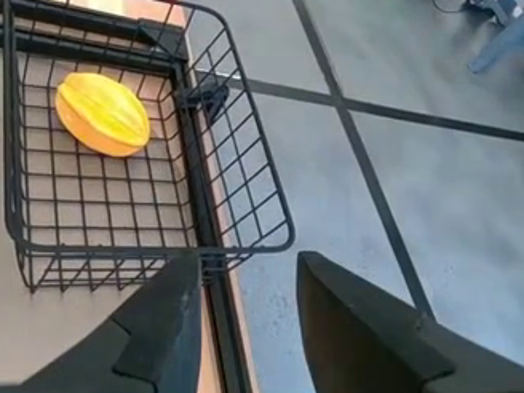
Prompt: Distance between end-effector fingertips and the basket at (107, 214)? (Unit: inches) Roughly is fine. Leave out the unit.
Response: 16

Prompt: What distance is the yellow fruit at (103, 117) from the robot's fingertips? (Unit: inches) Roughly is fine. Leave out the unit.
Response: 17

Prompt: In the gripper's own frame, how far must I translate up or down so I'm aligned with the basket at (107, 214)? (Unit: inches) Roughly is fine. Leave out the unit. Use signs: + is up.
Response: -6

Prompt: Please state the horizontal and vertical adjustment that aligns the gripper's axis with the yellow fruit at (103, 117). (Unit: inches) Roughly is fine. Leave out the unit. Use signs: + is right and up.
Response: [-4, -2]

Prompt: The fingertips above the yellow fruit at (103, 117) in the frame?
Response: no

